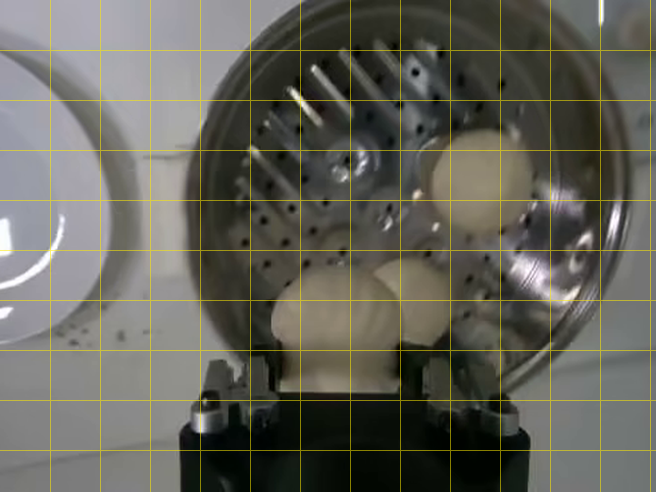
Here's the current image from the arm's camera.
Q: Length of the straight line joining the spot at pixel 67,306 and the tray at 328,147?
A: 356 mm.
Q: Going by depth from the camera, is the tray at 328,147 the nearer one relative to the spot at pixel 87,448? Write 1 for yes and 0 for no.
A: 1
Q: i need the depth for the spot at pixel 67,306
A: 483 mm.
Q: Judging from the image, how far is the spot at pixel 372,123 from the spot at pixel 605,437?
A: 439 mm.
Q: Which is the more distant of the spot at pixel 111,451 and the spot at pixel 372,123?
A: The spot at pixel 111,451.
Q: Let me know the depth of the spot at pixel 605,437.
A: 489 mm.
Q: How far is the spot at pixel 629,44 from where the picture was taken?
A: 468 mm.
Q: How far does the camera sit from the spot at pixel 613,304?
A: 570 mm.
